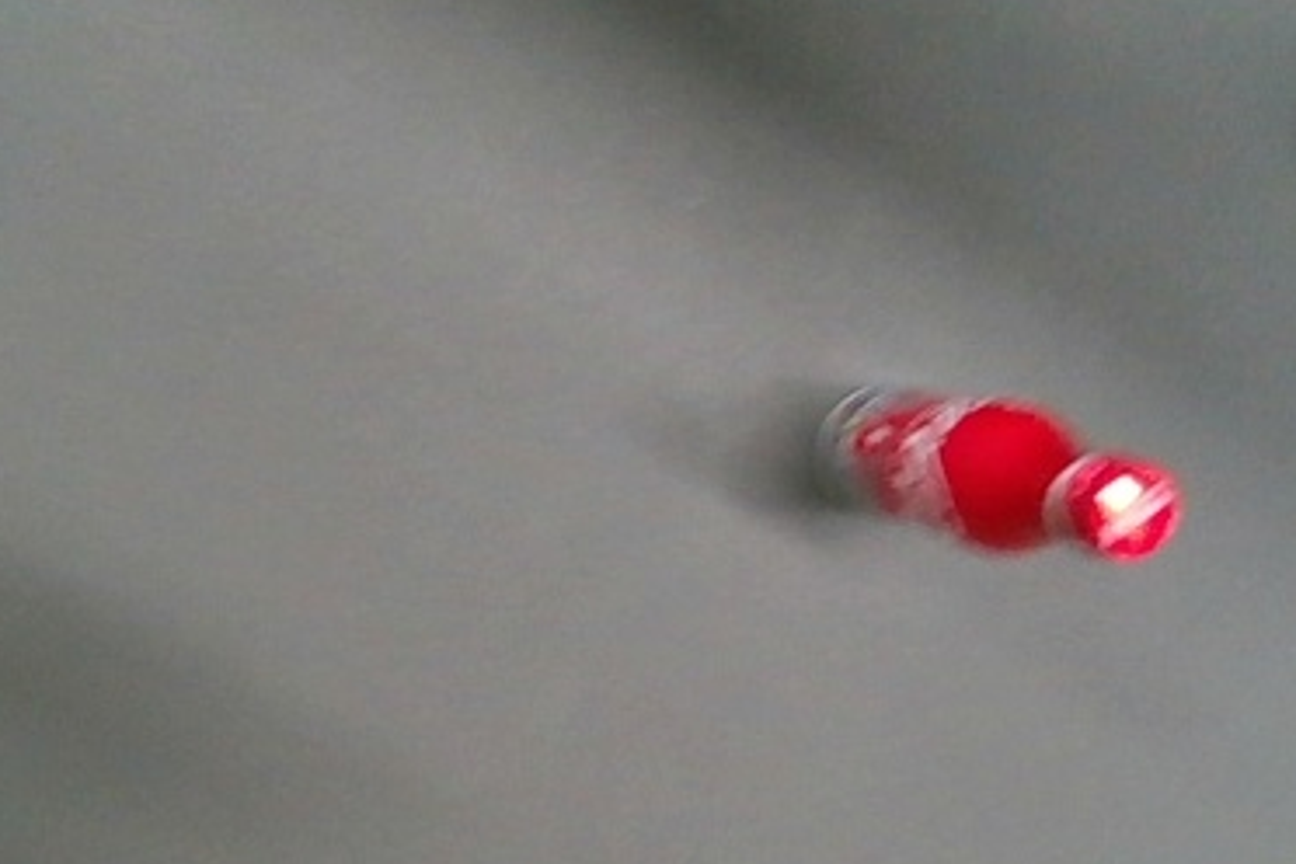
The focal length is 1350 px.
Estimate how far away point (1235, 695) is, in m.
0.597
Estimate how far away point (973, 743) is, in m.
0.577
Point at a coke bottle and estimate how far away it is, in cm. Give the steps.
Pixel: (1001, 472)
Edge pixels: (992, 552), (1006, 403)
Span in pixels = √((1006 - 992)² + (552 - 403)²) = 150 px
Actual span ≈ 4.9 cm
Depth = focal length · actual span / span in pixels = 1350 · 4.9 / 150 = 44.1 cm
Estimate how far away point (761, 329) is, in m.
0.534
